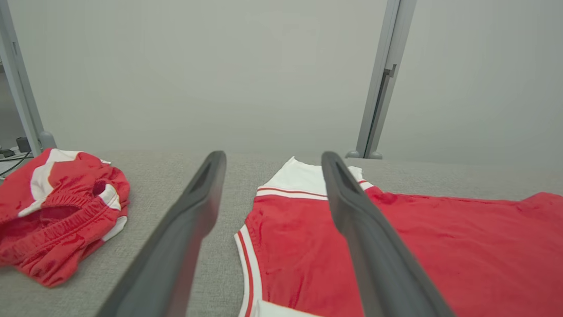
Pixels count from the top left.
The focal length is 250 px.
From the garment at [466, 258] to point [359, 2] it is 57.6 centimetres.
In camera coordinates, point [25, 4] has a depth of 57.5 centimetres.
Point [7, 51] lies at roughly 63.6 centimetres from the camera.
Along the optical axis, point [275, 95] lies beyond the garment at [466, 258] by 43.1 centimetres.
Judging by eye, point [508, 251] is 27.2 centimetres from the camera.
